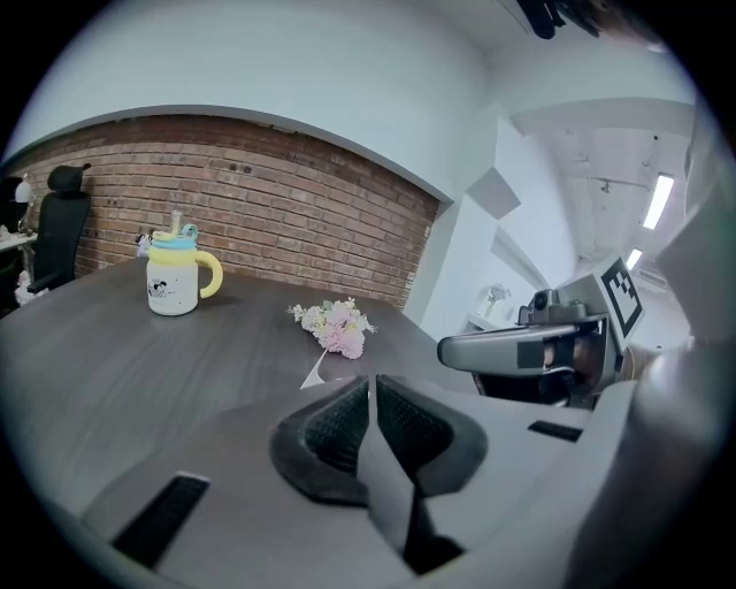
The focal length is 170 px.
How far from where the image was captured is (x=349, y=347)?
339mm

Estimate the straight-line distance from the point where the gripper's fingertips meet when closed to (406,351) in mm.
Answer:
372

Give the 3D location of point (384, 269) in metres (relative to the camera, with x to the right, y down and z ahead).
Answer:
(0.091, -0.138, 1.012)

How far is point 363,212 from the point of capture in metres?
0.854

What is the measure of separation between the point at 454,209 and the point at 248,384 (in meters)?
1.134

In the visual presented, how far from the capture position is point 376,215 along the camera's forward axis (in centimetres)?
88.5

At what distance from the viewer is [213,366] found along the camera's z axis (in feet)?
0.669

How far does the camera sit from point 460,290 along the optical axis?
104.2 cm

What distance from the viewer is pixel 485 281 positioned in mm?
1423

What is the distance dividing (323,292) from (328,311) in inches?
15.26

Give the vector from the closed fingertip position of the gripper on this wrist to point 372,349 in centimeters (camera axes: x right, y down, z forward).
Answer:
(-0.1, 8.5, 30.6)

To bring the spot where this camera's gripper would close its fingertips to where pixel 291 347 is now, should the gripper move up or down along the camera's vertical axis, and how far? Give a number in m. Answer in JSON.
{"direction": "down", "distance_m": 0.057}

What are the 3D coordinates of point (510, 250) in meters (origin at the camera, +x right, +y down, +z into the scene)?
(1.412, -0.431, 1.438)

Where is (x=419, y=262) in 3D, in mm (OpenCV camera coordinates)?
(324, -196, 1093)

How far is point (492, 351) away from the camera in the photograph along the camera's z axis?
10.3 cm

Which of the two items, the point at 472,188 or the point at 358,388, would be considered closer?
the point at 358,388

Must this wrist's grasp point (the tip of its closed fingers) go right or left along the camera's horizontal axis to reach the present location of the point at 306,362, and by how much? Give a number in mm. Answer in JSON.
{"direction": "left", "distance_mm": 124}

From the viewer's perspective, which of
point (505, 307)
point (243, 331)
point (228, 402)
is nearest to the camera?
point (228, 402)

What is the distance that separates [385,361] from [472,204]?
101.3 cm

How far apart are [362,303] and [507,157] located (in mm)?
1162

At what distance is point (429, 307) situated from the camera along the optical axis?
98.7 centimetres

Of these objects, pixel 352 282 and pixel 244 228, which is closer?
pixel 244 228

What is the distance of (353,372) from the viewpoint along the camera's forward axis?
31.5cm

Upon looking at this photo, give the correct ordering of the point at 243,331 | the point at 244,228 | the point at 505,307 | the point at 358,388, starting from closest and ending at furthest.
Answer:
the point at 358,388
the point at 243,331
the point at 244,228
the point at 505,307

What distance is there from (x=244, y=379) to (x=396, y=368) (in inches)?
11.51

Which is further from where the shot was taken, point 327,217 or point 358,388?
point 327,217

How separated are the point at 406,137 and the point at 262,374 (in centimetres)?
105.3
